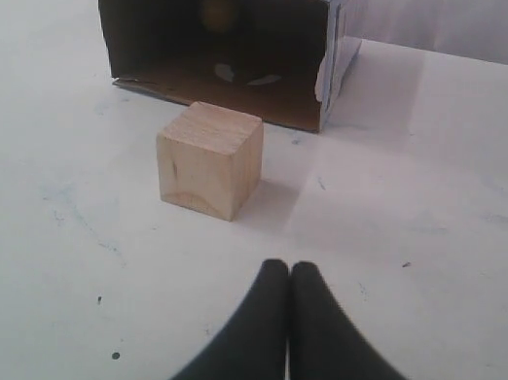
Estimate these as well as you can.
Sideways, where's the wooden cube compared to the fingertips?
A. 5.2cm to the left B. 5.2cm to the right
Answer: A
Estimate how much forward motion is left before the fingertips draw even with the wooden cube.
A. 10.7cm B. 21.3cm
Answer: B
